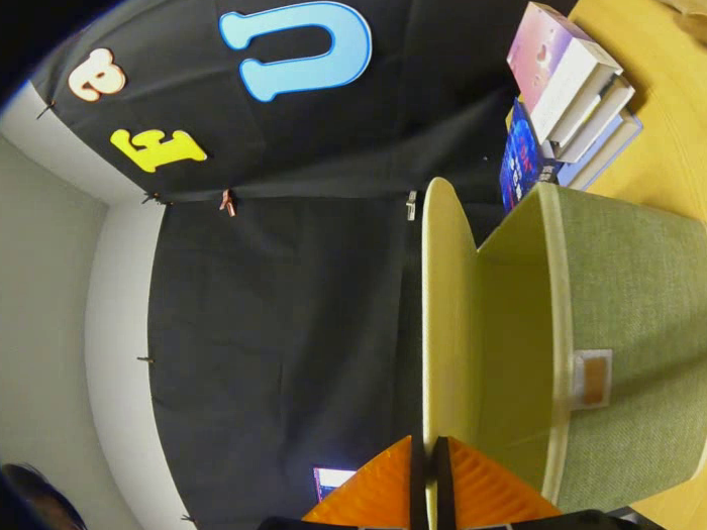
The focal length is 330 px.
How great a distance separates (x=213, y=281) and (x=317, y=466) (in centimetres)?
88.5

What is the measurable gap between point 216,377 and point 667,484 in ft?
4.326

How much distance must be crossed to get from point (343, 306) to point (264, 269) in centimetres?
35.9

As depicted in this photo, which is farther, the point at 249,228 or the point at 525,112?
the point at 249,228

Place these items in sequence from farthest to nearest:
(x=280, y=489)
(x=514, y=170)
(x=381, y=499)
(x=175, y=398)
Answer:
(x=175, y=398) > (x=280, y=489) > (x=514, y=170) > (x=381, y=499)

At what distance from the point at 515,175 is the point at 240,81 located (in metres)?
0.700

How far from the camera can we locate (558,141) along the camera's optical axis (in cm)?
32.6

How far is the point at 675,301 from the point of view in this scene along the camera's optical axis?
15.0cm

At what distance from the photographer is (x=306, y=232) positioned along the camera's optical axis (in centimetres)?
120.8

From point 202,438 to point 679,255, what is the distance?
1501mm

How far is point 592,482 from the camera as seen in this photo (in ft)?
0.390

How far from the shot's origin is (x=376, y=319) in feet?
3.414

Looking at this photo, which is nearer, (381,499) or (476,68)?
(381,499)

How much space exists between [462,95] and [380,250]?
62.0cm

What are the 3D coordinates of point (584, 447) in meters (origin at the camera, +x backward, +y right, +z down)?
(-0.129, 0.129, 0.122)

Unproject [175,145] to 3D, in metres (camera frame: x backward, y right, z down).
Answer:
(-0.956, -0.640, -0.478)

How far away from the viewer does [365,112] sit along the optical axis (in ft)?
2.689

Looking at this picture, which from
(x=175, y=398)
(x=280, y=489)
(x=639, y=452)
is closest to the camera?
(x=639, y=452)

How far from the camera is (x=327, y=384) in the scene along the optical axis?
40.11 inches

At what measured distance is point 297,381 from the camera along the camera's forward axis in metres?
1.049

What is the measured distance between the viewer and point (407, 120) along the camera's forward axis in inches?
33.24

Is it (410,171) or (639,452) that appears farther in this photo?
(410,171)

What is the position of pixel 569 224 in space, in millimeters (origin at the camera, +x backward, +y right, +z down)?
(-176, 132, -33)
